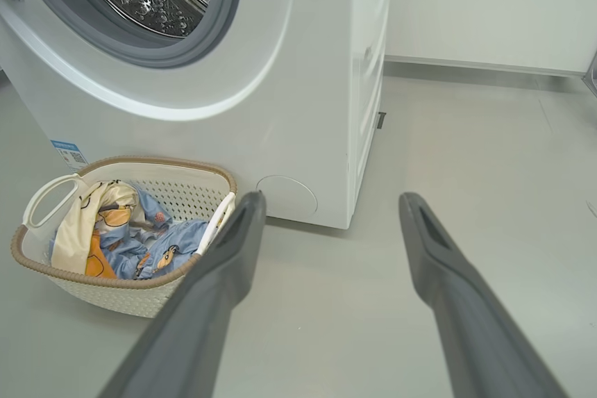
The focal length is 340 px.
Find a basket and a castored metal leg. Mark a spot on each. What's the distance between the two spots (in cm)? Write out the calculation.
Basket: pixel (190, 186), depth ≈ 57.6 cm
Castored metal leg: pixel (594, 82), depth ≈ 87.2 cm
Difference in the image plane ≈ 98.7 cm
Depth difference = 87.2 - 57.6 = 29.6 cm
Distance = sqrt(difference in the image plane^2 + depth difference^2) = sqrt(98.7^2 + 29.6^2) = 103.0 cm
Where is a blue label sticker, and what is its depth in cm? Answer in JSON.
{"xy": [66, 149], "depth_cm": 62.1}
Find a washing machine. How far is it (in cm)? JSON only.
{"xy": [113, 28], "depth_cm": 47.4}
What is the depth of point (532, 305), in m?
0.502
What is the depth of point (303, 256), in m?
0.587
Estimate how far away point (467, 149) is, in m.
0.785
